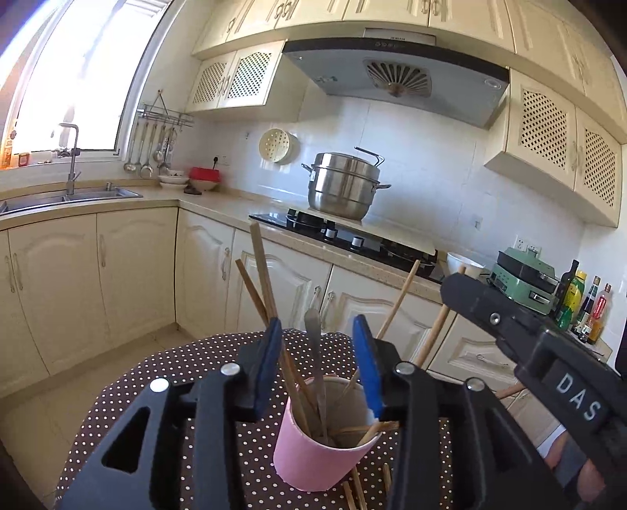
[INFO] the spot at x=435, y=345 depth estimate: 65cm
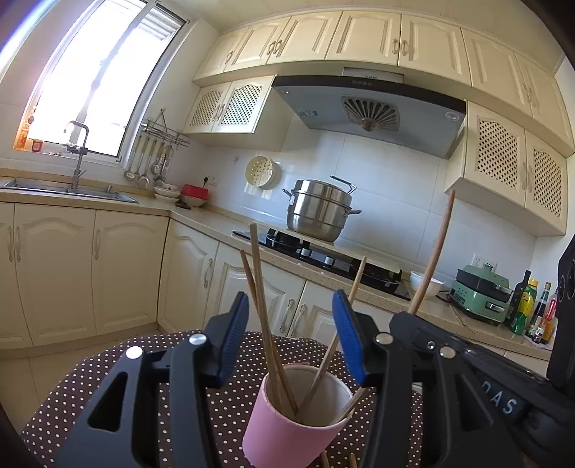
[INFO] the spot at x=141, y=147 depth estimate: 121cm
